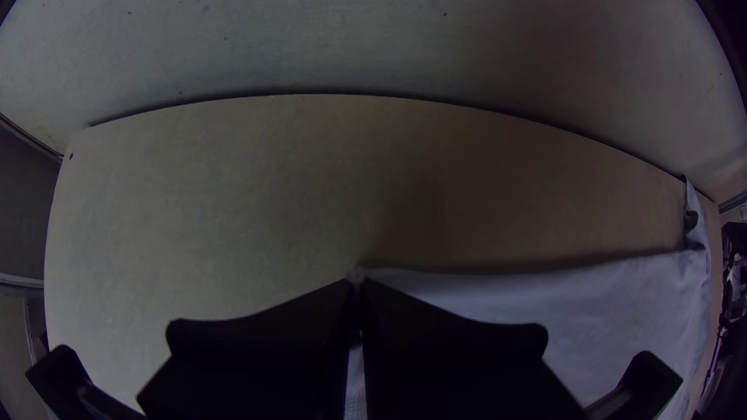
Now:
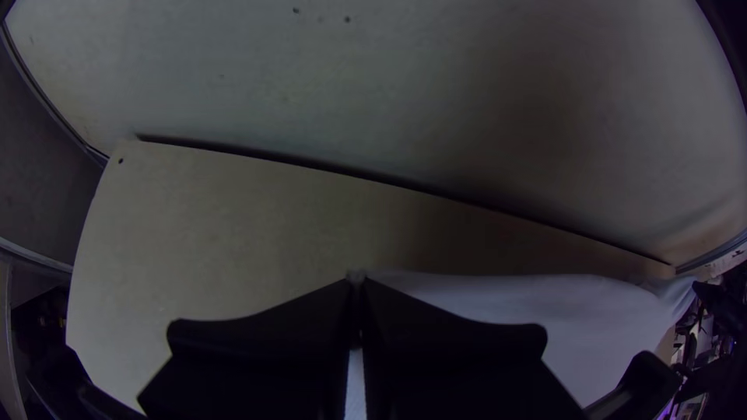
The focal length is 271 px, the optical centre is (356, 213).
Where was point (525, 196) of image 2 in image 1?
[572, 103]
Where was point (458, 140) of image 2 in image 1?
[466, 11]
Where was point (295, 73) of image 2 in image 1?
out of view
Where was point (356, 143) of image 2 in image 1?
[319, 46]
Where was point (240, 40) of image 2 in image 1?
out of view
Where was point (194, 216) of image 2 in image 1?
[127, 193]
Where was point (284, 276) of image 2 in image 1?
[231, 253]
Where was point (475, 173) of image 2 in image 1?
[503, 69]
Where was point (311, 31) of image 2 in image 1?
out of view
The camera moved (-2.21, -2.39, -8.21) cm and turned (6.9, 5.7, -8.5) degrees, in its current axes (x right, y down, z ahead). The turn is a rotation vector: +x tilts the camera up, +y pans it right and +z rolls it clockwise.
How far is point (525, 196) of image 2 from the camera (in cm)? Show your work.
Same point in image 1: (572, 103)
Lens distortion: too large to triangulate
Estimated depth: about 25.1 cm
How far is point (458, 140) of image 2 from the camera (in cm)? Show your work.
Same point in image 1: (466, 11)
Lens distortion: too large to triangulate
Estimated depth: about 20.0 cm
